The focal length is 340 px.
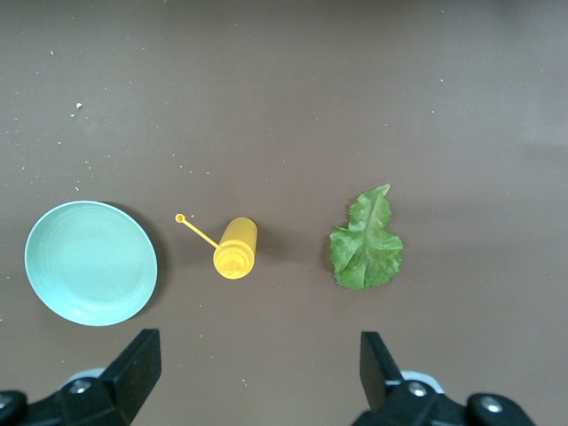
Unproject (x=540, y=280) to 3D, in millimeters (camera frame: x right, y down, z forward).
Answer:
(418, 109, 558)

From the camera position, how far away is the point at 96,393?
0.341ft

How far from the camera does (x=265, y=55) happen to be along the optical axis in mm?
489

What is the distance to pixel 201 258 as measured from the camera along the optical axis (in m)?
0.542

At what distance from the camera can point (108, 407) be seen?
9.9cm

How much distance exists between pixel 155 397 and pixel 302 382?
0.833 feet

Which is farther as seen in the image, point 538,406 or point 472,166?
point 538,406

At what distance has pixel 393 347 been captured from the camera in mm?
575

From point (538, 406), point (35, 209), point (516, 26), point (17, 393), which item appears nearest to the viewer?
point (17, 393)

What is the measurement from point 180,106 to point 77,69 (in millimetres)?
155

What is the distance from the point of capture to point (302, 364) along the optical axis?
578 mm

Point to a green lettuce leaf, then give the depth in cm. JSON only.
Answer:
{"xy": [366, 251], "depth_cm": 53.3}

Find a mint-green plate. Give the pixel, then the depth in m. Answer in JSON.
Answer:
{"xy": [91, 263], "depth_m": 0.536}

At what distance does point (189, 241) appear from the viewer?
1.760ft

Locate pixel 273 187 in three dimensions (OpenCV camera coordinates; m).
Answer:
(-0.019, -0.040, 0.523)

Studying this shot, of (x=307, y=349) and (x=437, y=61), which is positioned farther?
(x=307, y=349)

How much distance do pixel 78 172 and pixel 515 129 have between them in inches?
26.07

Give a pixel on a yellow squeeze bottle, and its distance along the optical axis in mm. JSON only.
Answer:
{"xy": [235, 248], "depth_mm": 388}

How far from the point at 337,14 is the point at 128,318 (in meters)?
0.547

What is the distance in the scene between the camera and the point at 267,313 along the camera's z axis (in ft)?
1.836
